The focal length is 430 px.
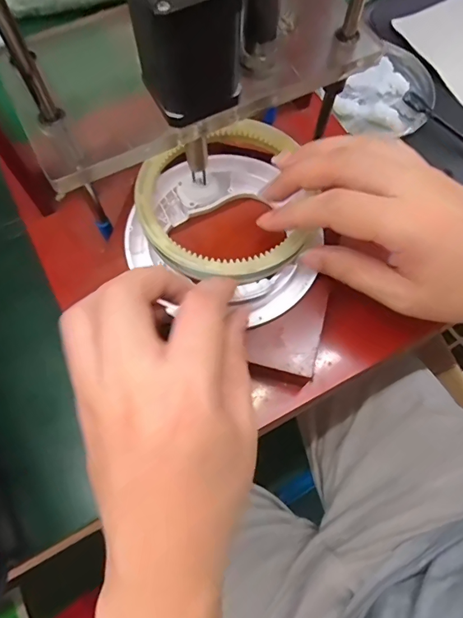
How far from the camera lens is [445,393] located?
1.802 ft

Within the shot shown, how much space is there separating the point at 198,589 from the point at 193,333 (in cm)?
11.3

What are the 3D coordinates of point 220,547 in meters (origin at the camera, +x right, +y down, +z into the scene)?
(-0.005, 0.110, 0.197)

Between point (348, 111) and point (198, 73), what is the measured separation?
0.282m

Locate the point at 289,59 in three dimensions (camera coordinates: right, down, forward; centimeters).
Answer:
(3.3, -14.1, 24.0)

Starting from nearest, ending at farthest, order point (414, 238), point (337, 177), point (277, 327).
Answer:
point (414, 238)
point (337, 177)
point (277, 327)

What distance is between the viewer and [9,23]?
172 millimetres

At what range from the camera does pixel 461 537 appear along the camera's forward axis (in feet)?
1.295

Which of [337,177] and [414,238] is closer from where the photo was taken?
[414,238]

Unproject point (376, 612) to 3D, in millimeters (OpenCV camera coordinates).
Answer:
(124, 259, 363)

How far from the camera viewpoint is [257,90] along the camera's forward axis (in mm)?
237

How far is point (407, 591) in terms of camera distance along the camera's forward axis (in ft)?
1.202

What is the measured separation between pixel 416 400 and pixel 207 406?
411mm

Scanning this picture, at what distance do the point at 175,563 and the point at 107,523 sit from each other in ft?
0.127

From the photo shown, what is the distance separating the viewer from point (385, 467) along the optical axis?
490 mm

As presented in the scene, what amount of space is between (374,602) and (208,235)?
1.155 ft

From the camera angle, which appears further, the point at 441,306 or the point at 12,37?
the point at 441,306

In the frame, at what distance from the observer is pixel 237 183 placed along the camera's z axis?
1.044ft

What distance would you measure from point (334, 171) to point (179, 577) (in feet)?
0.716

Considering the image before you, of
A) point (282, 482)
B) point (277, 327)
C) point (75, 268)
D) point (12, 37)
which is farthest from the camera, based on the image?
point (282, 482)

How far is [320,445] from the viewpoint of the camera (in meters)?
0.557

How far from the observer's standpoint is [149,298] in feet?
0.665
